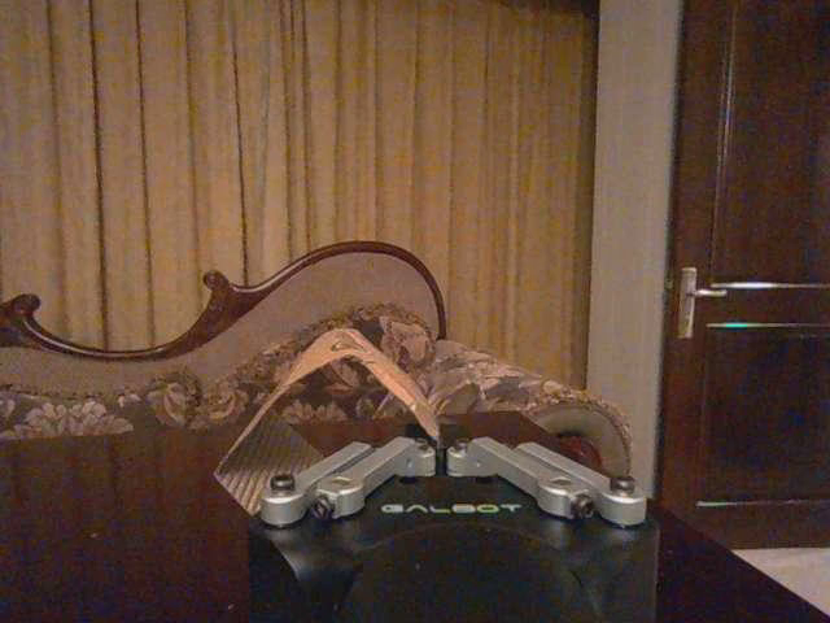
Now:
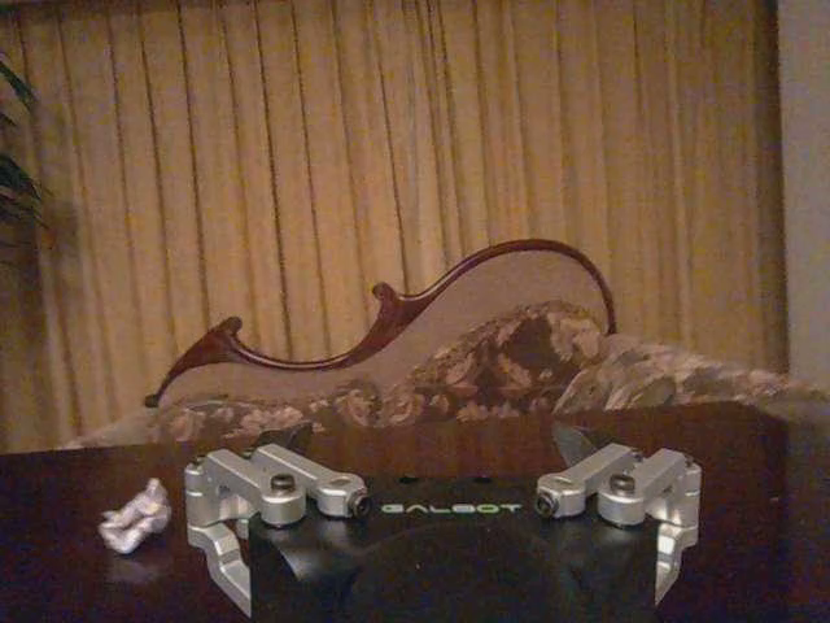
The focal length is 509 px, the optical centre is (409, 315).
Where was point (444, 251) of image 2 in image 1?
[288, 244]
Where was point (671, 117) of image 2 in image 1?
[511, 143]
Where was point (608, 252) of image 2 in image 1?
[447, 261]
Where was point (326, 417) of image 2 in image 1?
[135, 413]
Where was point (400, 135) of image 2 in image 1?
[250, 117]
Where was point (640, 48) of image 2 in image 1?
[489, 75]
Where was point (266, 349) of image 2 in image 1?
[72, 334]
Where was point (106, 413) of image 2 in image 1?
out of view
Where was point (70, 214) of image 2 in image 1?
out of view
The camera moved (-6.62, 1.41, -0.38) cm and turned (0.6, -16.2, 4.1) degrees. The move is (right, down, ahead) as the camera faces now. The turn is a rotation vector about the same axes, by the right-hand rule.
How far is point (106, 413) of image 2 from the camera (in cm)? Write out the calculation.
In image 1: out of view, so can't triangulate
Estimated depth ≈ 237.9 cm
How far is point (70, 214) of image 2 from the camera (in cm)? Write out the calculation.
In image 1: out of view, so can't triangulate
Estimated depth ≈ 232.3 cm
